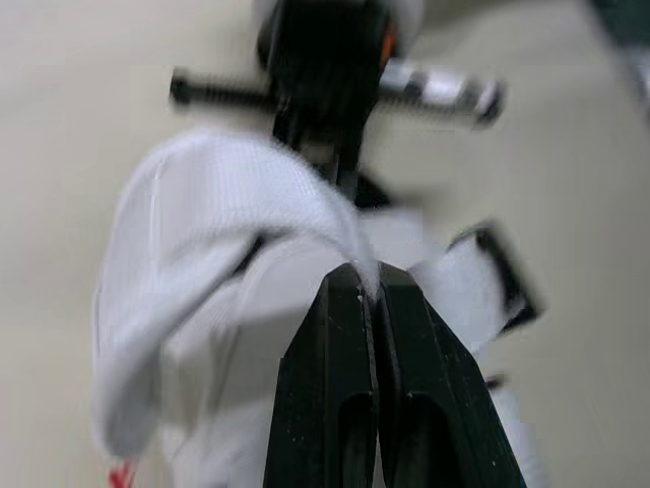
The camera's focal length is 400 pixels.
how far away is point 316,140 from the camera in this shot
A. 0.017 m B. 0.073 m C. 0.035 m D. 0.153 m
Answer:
D
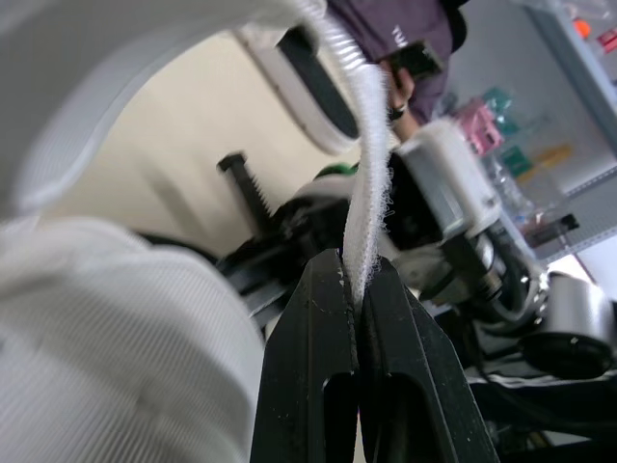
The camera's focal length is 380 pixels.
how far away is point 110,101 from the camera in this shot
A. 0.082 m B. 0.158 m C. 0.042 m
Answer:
A
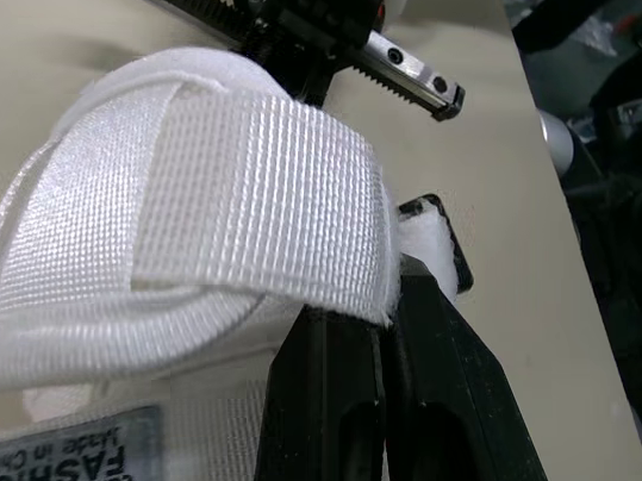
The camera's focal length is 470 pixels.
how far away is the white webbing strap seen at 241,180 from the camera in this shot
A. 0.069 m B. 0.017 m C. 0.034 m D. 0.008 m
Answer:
A
